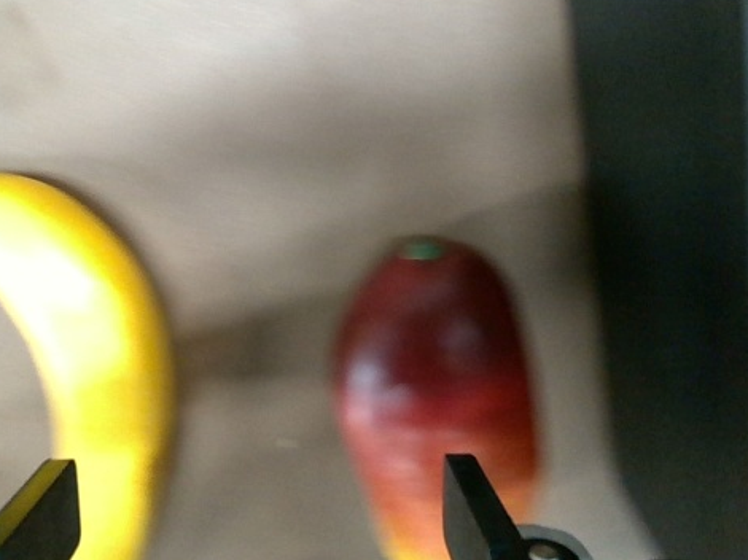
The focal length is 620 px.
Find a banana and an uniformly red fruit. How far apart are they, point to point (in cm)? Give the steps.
Banana: at (80, 301), depth ≈ 19.3 cm
Uniformly red fruit: at (430, 361), depth ≈ 17.4 cm
Gap across the image ≈ 10.7 cm
Depth gap = 19.3 − 17.4 = 1.9 cm
Distance = √(gap across the image² + depth gap²) = √(10.7² + 1.9²) = 10.9 cm
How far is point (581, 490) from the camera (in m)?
0.248
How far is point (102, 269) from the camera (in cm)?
19.5
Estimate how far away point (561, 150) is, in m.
0.207
